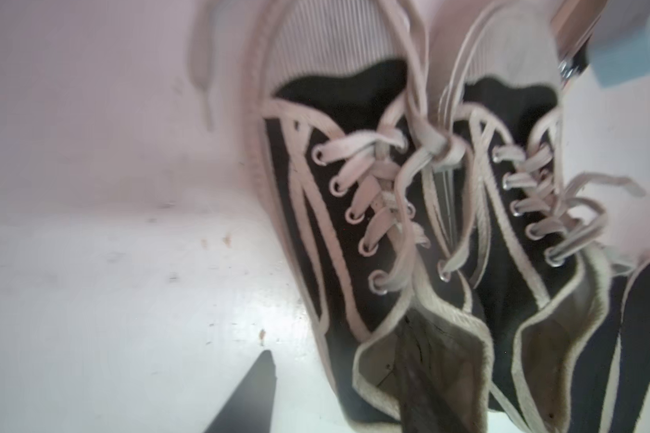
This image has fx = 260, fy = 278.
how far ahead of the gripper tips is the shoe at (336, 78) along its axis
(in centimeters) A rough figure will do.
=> 7 cm
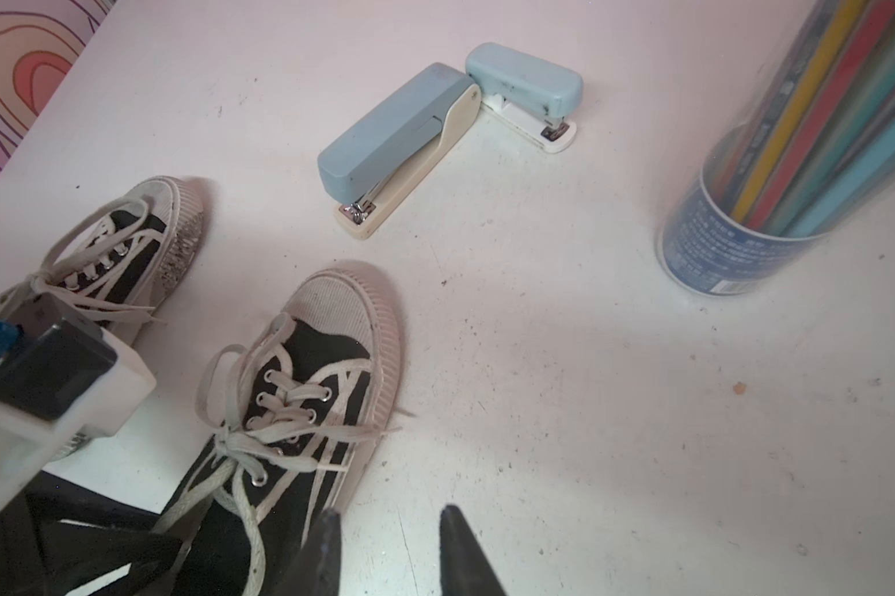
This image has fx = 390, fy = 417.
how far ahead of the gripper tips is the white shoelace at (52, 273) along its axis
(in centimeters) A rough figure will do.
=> 22 cm
